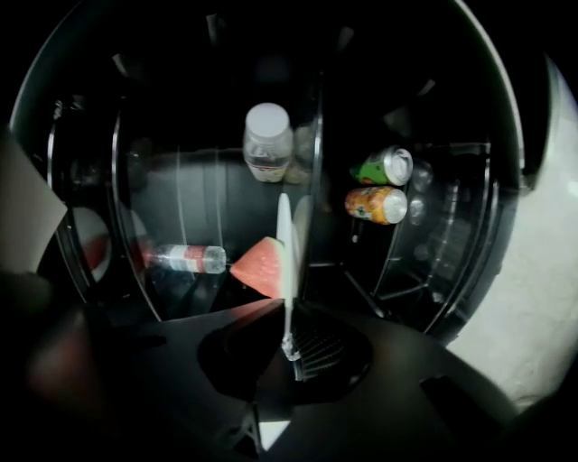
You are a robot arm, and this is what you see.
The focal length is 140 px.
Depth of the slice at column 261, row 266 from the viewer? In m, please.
0.140 meters
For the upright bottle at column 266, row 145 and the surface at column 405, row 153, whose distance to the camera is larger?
The surface at column 405, row 153
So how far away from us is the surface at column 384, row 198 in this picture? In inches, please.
7.3 inches
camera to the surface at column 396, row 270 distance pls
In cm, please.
24.2 centimeters
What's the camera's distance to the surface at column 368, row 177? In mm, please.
218 millimeters
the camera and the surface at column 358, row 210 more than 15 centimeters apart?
Yes
